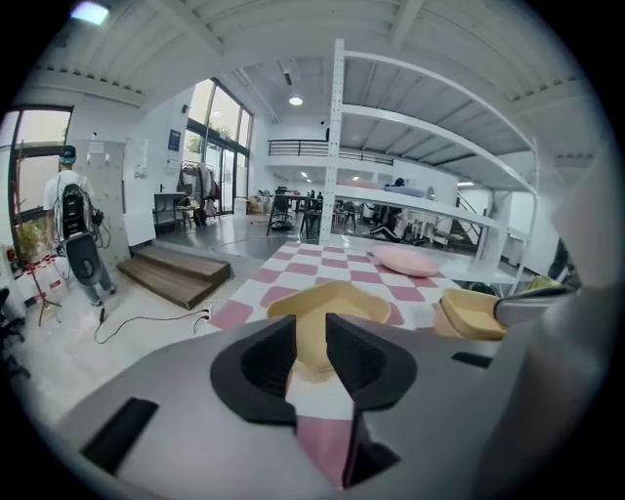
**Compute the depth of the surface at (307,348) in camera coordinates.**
~16.7 centimeters

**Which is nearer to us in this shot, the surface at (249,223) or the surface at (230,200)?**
The surface at (249,223)

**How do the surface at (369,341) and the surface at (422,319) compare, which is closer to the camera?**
The surface at (369,341)

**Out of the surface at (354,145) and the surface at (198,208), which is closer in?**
The surface at (354,145)

